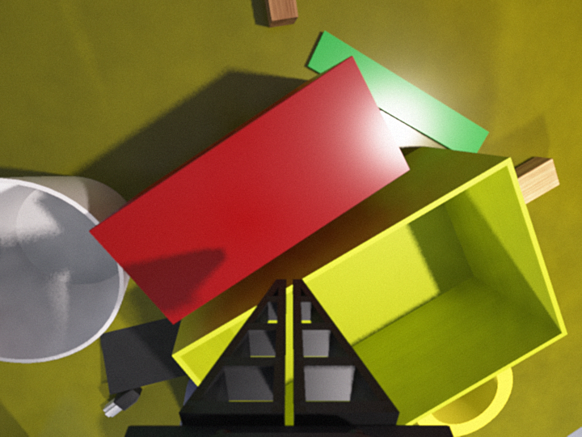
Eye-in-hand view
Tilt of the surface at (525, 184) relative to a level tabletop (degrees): 0 deg
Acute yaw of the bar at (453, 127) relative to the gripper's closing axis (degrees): 26 deg
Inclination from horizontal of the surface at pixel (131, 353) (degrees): 23 deg
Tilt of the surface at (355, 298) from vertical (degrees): 90 deg
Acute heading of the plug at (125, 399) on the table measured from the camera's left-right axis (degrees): 37 deg
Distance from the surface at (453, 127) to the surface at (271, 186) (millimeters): 209 millimetres
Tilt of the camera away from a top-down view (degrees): 18 deg
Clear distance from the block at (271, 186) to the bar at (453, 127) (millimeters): 8 millimetres
